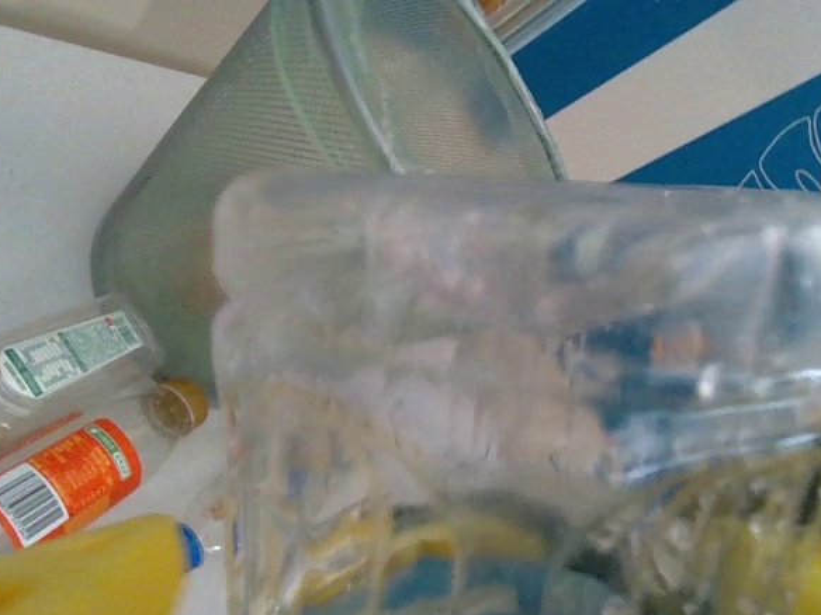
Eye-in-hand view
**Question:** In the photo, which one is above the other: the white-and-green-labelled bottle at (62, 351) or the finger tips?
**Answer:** the white-and-green-labelled bottle at (62, 351)

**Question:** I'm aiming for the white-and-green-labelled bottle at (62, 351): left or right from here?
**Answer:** left

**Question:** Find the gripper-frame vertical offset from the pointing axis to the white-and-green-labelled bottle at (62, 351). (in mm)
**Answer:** 70 mm down

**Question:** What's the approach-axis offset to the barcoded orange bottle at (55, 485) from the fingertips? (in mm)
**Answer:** 151 mm

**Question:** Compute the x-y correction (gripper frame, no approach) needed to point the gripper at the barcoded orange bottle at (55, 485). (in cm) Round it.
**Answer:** 20 cm to the left, 12 cm down

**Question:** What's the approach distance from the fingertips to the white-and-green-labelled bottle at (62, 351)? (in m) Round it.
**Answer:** 0.21 m

